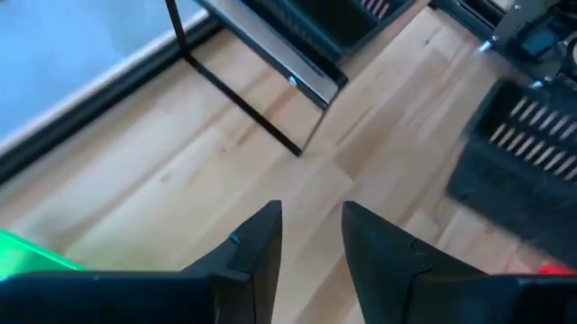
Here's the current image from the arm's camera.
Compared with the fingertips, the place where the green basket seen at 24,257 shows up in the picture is lower.
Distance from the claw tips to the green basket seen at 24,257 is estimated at 32 cm.
